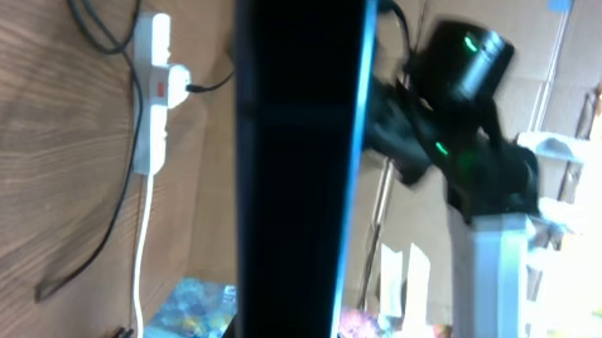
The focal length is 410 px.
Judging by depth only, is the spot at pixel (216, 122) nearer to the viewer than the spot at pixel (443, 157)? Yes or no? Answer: no
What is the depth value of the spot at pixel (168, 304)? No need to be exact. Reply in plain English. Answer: Maybe 101 cm.
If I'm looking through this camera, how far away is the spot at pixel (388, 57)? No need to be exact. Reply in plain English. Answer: 95 cm, roughly.
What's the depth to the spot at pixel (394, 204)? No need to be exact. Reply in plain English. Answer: 99 cm or so.
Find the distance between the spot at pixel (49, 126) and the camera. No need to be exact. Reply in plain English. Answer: The depth is 33 cm.
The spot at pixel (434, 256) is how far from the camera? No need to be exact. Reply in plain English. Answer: About 101 cm from the camera.
